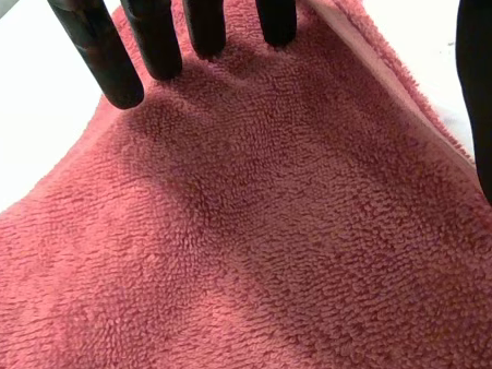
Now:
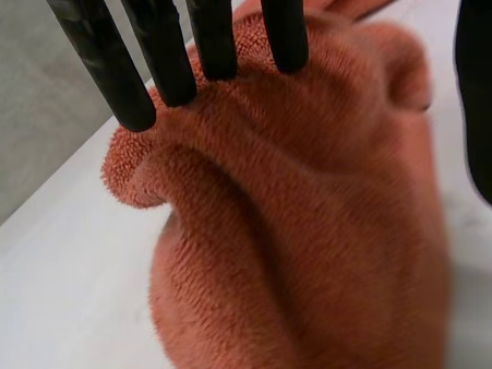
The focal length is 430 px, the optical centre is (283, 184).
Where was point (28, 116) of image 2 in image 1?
out of view
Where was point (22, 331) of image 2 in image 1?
out of view
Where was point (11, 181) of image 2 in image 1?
out of view
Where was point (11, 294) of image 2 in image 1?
out of view
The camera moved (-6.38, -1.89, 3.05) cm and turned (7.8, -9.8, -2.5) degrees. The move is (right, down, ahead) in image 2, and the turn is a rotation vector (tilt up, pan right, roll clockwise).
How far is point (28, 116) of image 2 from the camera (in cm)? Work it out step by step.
Match in image 1: out of view, so can't triangulate
Estimated depth ~ 65.3 cm
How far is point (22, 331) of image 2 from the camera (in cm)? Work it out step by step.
Match in image 1: out of view, so can't triangulate
Estimated depth ~ 33.5 cm
